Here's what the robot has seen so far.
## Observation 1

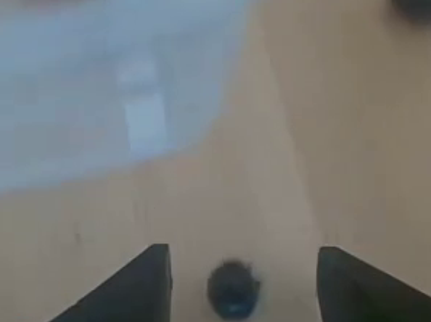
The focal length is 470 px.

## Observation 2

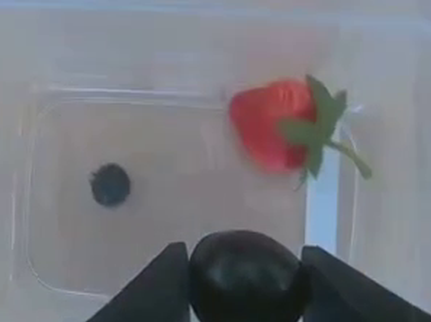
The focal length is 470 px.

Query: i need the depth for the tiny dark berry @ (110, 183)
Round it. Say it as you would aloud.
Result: eighteen centimetres
